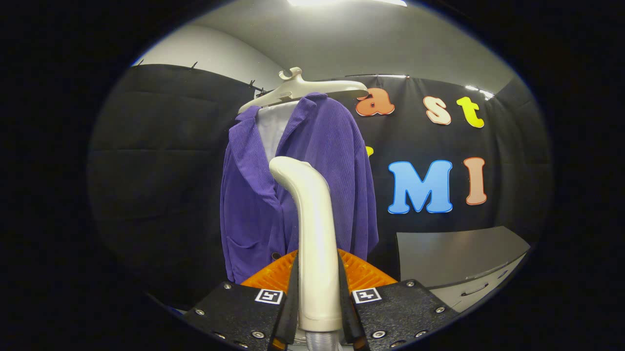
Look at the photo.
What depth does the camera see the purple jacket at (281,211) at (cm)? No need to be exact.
Roughly 28 centimeters from the viewpoint.

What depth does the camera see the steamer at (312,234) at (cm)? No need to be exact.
Roughly 12 centimeters from the viewpoint.

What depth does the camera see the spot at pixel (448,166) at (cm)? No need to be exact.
Roughly 62 centimeters from the viewpoint.

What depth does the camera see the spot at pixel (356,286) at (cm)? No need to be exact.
Roughly 8 centimeters from the viewpoint.

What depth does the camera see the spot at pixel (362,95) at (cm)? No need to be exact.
Roughly 31 centimeters from the viewpoint.

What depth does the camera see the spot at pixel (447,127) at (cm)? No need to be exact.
Roughly 63 centimeters from the viewpoint.

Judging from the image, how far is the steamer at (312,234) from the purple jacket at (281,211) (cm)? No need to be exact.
That's roughly 18 centimeters.

